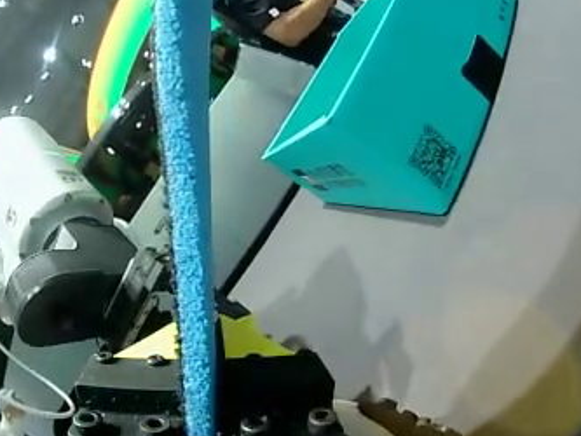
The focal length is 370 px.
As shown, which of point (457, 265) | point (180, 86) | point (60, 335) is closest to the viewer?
point (180, 86)

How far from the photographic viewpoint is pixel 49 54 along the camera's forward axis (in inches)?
199.44

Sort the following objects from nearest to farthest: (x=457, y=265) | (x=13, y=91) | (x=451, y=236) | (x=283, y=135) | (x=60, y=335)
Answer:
(x=60, y=335) < (x=457, y=265) < (x=451, y=236) < (x=283, y=135) < (x=13, y=91)

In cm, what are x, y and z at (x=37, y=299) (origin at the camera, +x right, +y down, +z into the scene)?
(-14.2, 5.1, 17.3)

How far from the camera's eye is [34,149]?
0.280 m

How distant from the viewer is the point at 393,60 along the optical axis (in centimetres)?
29.1

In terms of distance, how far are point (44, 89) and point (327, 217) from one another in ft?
22.665

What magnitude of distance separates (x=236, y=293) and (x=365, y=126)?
64.9 centimetres

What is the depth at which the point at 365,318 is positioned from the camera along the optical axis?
345 mm

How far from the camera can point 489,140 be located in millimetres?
308

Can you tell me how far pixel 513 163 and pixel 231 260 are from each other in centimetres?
236.5

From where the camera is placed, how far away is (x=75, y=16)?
5.064 metres

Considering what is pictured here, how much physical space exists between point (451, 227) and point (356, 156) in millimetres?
106

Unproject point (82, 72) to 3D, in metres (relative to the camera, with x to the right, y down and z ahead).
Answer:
(-3.674, -2.655, 5.548)

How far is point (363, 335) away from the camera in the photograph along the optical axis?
0.329 m

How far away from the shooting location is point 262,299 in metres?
0.661

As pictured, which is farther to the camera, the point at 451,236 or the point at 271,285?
the point at 271,285

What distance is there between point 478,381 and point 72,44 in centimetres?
730.0

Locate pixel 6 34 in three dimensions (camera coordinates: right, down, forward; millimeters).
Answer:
(-4395, -2956, 4049)

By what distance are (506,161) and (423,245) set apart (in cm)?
10.9

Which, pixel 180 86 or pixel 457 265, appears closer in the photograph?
pixel 180 86

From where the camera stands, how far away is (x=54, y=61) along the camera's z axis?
5291mm
